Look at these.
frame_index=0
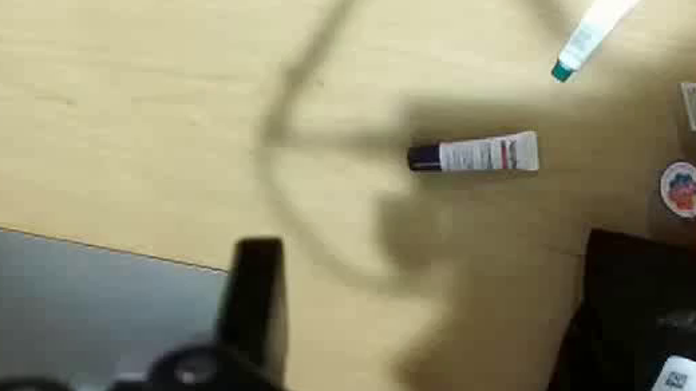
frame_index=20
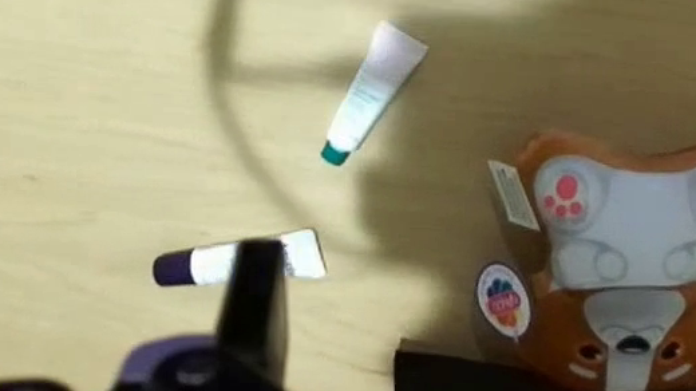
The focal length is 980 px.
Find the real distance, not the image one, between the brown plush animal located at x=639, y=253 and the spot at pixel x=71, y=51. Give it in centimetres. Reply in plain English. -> Straight-line distance, the brown plush animal located at x=639, y=253 to the spot at pixel x=71, y=51: 27.0 centimetres.
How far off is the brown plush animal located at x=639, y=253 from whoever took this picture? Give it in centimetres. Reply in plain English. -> From the look of it, the brown plush animal located at x=639, y=253 is 39.8 centimetres from the camera.
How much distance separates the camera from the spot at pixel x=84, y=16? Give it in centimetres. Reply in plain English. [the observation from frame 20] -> Looking through the camera, the spot at pixel x=84, y=16 is about 45.0 centimetres away.
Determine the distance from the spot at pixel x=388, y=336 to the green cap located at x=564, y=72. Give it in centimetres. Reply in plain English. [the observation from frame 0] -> The direct distance between the spot at pixel x=388, y=336 and the green cap located at x=564, y=72 works out to 24.1 centimetres.
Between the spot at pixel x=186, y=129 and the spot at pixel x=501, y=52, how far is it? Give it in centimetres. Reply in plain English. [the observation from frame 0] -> The Euclidean distance from the spot at pixel x=501, y=52 to the spot at pixel x=186, y=129 measures 22.1 centimetres.
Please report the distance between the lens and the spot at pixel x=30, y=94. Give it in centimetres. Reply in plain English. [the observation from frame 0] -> The estimated depth of the spot at pixel x=30, y=94 from the camera is 68.8 centimetres.
